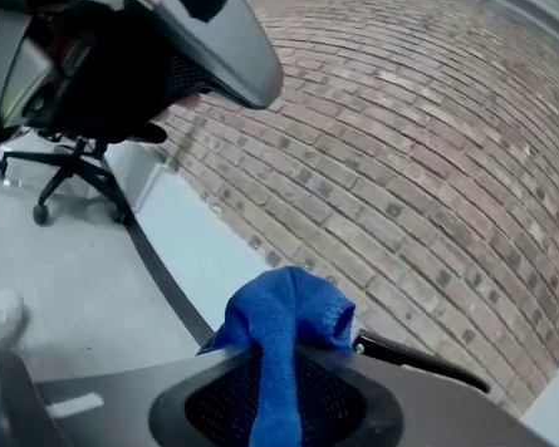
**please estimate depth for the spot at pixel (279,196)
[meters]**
0.552

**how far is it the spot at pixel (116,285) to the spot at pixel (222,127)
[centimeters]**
67.6

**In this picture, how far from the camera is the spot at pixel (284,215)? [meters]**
0.534

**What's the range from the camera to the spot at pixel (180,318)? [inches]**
20.9

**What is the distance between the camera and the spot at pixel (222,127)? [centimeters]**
70.6

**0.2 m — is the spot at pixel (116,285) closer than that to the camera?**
no

